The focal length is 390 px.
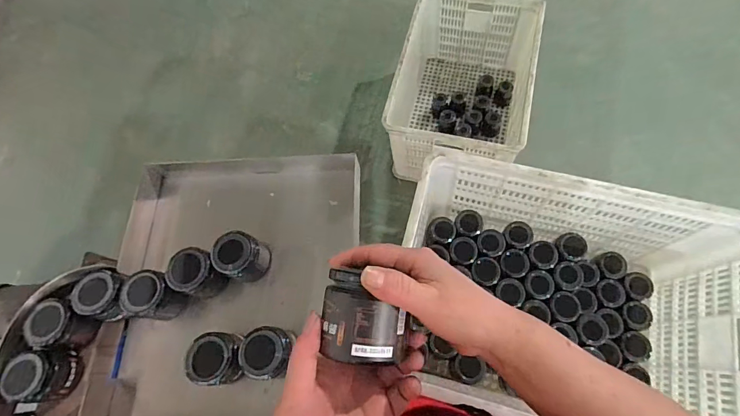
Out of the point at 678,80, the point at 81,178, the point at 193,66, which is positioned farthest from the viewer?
the point at 193,66

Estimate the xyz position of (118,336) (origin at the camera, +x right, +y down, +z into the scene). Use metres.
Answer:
(-0.381, 0.195, 0.632)

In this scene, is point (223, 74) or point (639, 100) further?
point (223, 74)

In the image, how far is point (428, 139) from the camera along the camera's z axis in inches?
45.56

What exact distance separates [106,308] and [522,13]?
1.35 m

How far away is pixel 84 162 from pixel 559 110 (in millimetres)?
2065

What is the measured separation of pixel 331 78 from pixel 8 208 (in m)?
1.30

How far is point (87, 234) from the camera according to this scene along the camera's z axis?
4.892ft

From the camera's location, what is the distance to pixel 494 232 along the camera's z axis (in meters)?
0.89

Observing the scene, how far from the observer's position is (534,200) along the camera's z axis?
79.3cm

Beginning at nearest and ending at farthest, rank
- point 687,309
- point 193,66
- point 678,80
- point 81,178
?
point 687,309
point 678,80
point 81,178
point 193,66

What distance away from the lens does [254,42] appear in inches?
71.28

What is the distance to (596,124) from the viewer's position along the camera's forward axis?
1653 mm

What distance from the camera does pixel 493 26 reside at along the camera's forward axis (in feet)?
4.42

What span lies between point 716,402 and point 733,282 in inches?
8.34

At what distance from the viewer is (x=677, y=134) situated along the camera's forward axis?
125.0cm

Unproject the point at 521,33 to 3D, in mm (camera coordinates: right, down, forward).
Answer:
(529, -604, 1303)

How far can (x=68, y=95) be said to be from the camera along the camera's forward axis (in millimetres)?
1662

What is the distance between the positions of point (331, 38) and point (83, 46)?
1.04 m

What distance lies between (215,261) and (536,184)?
0.57 meters

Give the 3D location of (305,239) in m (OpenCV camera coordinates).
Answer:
(-0.104, 0.052, 0.662)

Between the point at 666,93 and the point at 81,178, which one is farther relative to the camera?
the point at 81,178
